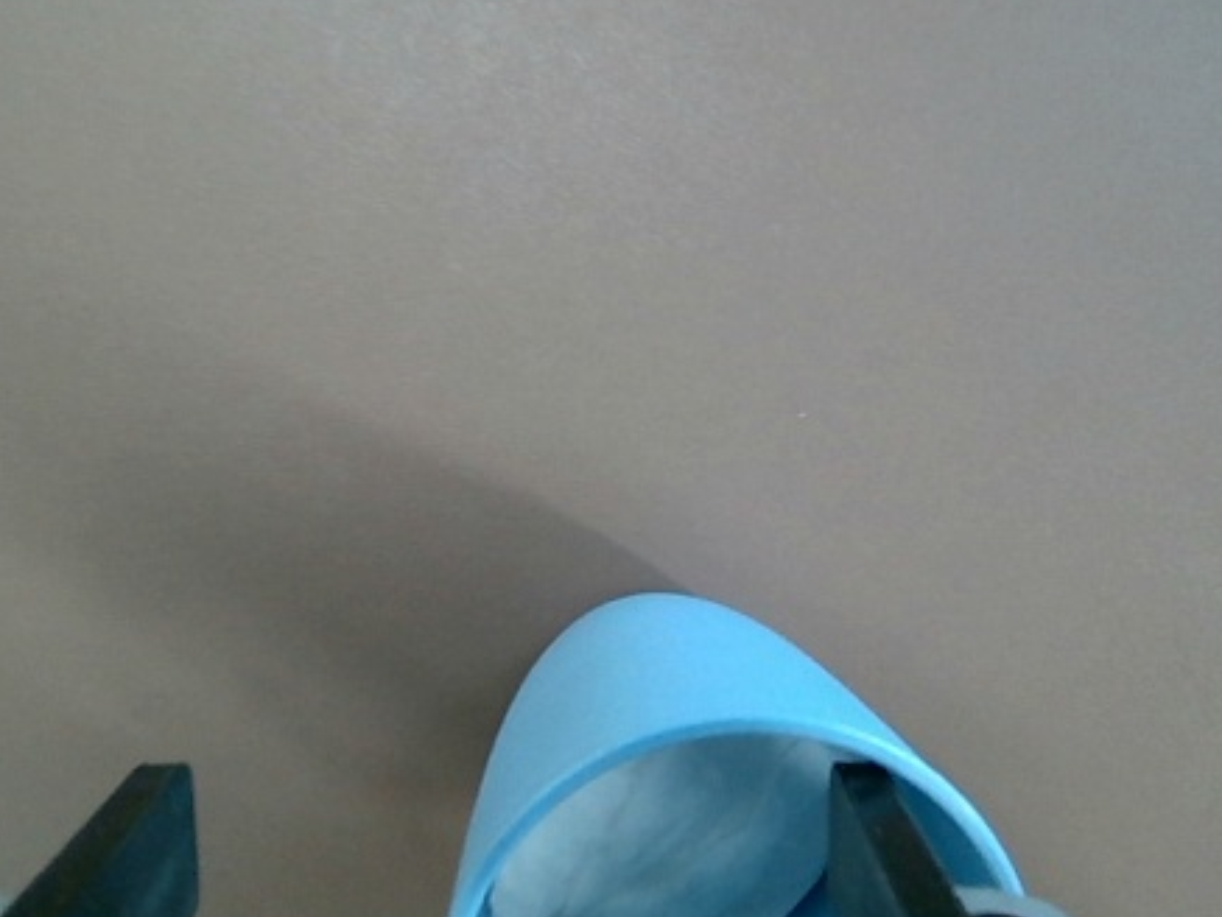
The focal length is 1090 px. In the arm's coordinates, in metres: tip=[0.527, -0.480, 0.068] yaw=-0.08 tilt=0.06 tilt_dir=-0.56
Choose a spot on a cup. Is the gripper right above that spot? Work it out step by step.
Cup: at (644, 733)
Going straight down, the gripper lands at: (514, 787)
Offset right in the image ~ 0.018 m
Offset up in the image ~ 0.015 m
Image right, in the arm's axes = (cos(yaw), sin(yaw)) = (cos(-0.08), sin(-0.08)) = (0.997, -0.080)
Image up, in the arm's axes = (-sin(yaw), cos(yaw)) = (0.080, 0.997)
Move = offset right * image right + offset up * image up = 0.018 * (0.997, -0.080) + 0.015 * (0.080, 0.997) = (0.019, 0.014) m
Target = tip + move = (0.527, -0.480) + (0.019, 0.014) = (0.546, -0.466) m
Length of the move = sqrt(0.019**2 + 0.014**2) = 0.024 m
Lined up (within 0.02 m)? 0.024 >= 0.02, so no
